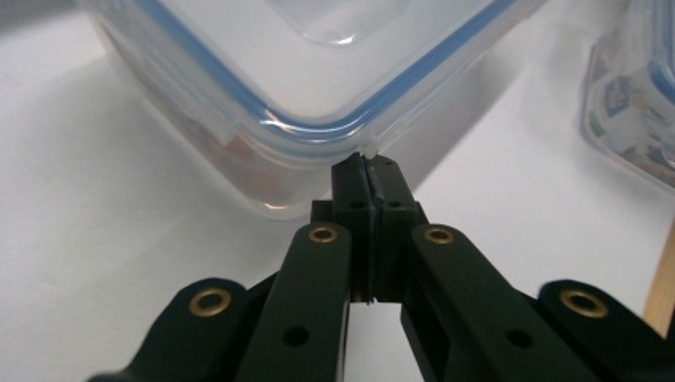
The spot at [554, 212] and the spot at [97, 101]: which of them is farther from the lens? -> The spot at [554, 212].
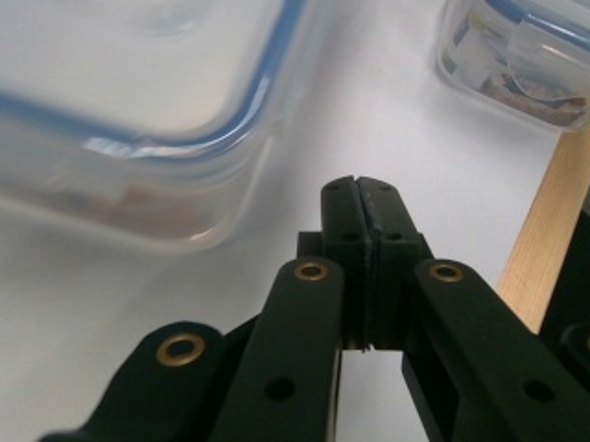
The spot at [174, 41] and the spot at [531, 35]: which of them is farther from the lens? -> The spot at [174, 41].
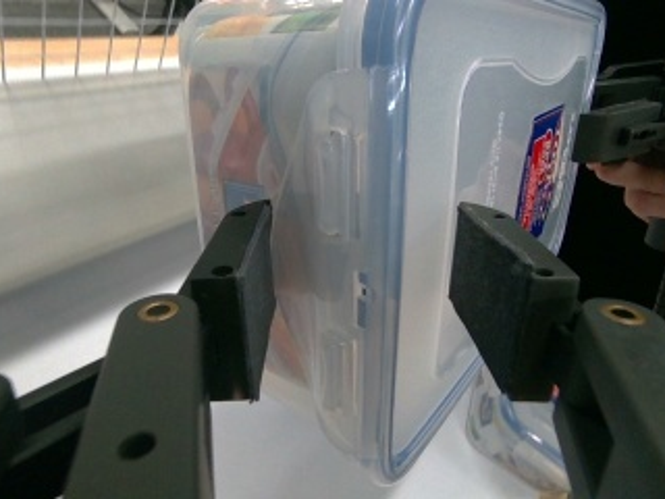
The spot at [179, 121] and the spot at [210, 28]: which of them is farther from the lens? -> The spot at [179, 121].
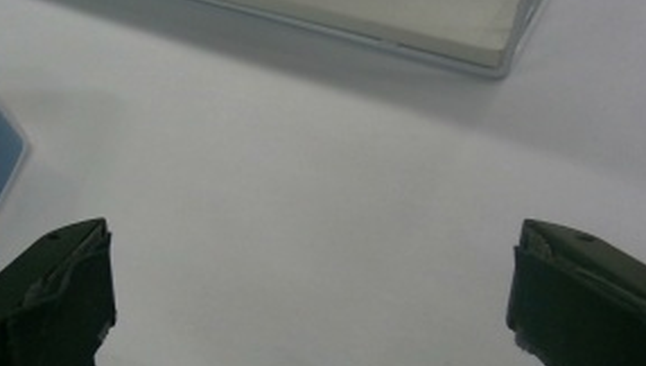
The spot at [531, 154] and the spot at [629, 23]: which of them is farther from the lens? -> The spot at [629, 23].
